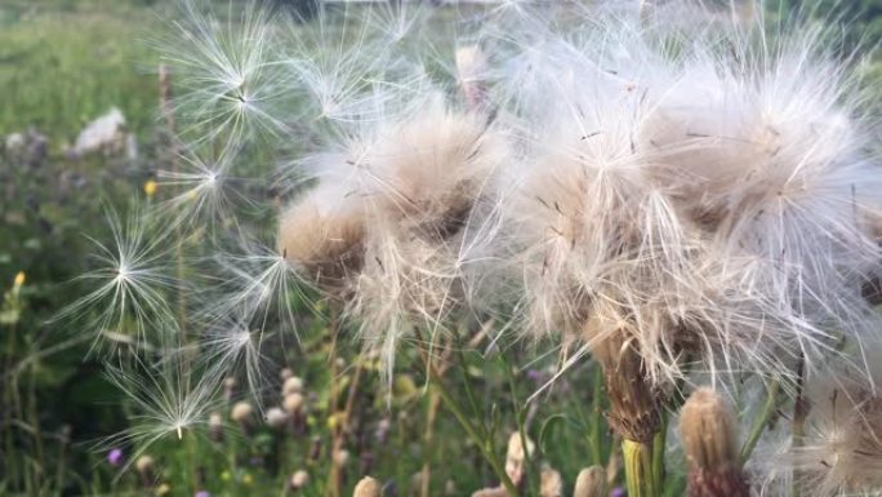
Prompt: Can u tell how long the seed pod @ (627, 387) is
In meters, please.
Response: I'd guess 0.020 m.

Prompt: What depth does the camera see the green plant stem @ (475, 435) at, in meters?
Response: Maybe 0.297 m.

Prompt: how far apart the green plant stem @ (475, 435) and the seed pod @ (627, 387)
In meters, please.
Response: Close to 0.036 m.

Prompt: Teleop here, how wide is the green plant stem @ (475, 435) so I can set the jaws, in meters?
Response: Probably around 0.002 m.

